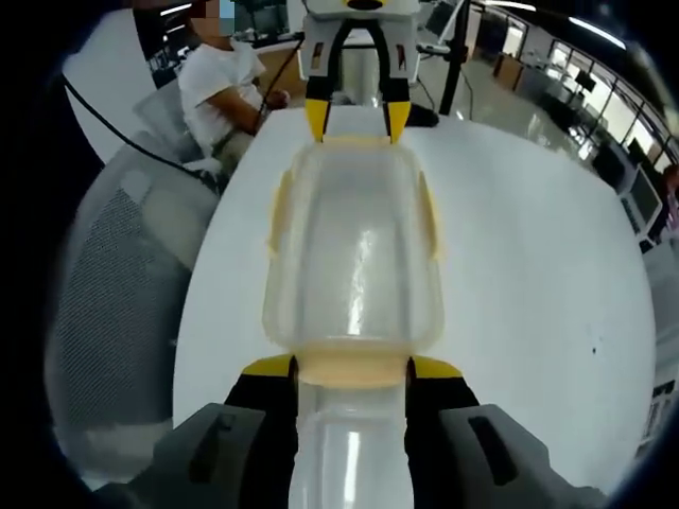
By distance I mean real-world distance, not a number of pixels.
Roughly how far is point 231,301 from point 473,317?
26.1 cm

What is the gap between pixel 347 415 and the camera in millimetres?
170

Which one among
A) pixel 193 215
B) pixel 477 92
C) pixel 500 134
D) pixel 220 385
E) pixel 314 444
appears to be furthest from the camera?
pixel 477 92

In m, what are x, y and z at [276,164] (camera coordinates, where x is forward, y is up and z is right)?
(0.314, 0.144, -0.112)

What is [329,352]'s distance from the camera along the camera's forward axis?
0.113 m

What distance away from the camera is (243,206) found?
0.279m

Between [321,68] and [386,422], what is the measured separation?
1.037ft

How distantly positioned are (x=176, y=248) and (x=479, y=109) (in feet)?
10.085

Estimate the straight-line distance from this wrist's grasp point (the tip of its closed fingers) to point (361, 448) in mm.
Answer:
124

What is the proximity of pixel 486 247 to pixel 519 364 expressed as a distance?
14.8cm

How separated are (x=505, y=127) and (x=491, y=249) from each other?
2725mm

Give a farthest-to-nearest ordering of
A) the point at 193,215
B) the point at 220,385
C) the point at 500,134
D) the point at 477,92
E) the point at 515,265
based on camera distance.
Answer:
1. the point at 477,92
2. the point at 500,134
3. the point at 193,215
4. the point at 515,265
5. the point at 220,385

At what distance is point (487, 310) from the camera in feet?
0.680

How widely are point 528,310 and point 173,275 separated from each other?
0.453m

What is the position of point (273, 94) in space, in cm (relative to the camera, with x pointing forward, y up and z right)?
(68.6, 65.2, -30.2)

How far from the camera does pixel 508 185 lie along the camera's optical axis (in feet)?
0.960

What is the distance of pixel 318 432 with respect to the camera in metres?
0.162

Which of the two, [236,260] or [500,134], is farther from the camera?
[500,134]

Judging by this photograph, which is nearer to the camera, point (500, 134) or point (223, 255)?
point (223, 255)

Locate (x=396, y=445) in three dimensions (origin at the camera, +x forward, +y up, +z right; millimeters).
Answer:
(153, -177, 44)

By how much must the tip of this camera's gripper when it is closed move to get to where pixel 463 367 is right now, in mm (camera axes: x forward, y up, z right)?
(55, -53, 102)

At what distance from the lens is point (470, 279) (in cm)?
22.4

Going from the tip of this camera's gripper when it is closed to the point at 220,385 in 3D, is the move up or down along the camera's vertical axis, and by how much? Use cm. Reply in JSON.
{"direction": "down", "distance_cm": 7.8}

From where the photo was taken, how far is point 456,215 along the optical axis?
26.2cm

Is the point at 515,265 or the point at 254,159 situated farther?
the point at 254,159

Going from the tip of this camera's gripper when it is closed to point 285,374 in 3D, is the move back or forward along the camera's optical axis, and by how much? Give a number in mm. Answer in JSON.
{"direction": "back", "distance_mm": 42}

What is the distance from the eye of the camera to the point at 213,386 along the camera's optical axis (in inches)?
7.01
